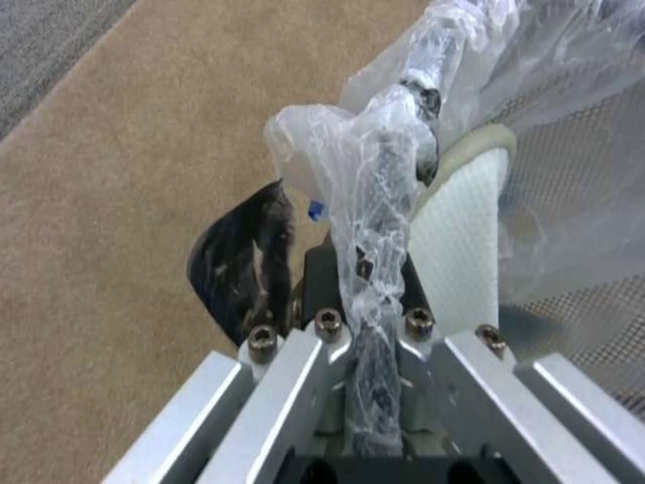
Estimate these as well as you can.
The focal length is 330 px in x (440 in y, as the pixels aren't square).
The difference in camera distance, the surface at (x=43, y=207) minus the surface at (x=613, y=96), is 0.22 m.
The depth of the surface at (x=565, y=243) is 0.20 m.
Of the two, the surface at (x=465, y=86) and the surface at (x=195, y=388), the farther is the surface at (x=465, y=86).
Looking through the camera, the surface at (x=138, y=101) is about 0.47 m away.
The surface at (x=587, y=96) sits 0.16 m from the camera.
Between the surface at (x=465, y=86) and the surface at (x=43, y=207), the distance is 0.46 m.
